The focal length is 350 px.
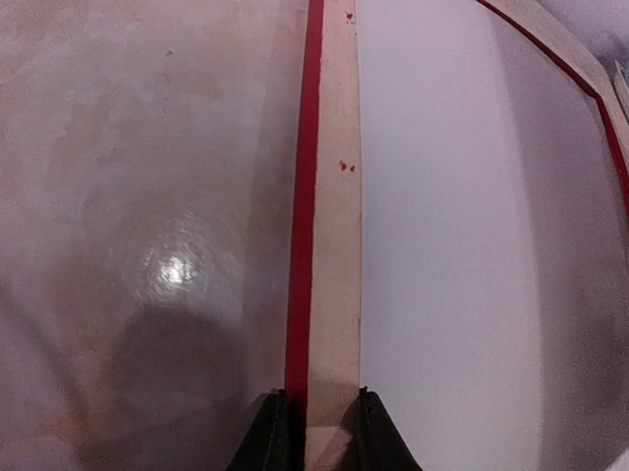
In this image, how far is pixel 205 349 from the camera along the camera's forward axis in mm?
95

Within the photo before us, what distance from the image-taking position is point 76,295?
8.3cm

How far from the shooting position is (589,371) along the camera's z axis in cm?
16.4

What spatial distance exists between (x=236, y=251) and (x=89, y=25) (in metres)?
0.113

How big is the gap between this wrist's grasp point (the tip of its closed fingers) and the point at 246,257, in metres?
0.051

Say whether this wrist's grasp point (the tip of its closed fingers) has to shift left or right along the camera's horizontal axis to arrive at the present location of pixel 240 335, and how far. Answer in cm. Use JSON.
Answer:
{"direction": "left", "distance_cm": 2.4}

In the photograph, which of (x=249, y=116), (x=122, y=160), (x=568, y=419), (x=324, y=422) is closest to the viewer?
(x=324, y=422)

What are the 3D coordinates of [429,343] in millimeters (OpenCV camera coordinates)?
(43, 41, 122)

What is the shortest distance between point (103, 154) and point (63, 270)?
3.9cm

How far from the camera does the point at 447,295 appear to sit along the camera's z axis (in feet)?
0.427

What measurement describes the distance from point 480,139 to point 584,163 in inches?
5.47

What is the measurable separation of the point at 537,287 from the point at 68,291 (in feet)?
0.665

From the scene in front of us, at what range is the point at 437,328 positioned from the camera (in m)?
0.125

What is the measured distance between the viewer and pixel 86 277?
0.086 m

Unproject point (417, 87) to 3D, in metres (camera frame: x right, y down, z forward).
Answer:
(0.050, -0.073, 0.154)

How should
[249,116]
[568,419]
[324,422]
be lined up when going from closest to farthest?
[324,422] < [249,116] < [568,419]

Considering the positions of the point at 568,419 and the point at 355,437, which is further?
the point at 568,419

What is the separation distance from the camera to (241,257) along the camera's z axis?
4.18 inches

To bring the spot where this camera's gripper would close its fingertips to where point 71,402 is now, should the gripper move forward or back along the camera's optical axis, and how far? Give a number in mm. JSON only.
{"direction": "back", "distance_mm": 19}

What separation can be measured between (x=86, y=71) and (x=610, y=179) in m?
0.378

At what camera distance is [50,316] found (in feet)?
0.258

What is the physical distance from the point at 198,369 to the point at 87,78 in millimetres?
107

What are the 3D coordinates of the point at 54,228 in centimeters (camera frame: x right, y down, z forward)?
(-7.9, -0.2, 8.5)

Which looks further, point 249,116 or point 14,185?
point 249,116

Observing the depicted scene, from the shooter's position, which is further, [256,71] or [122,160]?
[256,71]

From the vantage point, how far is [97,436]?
0.247 feet

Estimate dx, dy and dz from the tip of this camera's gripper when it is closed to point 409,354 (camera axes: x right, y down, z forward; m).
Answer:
(0.033, -0.008, 0.023)
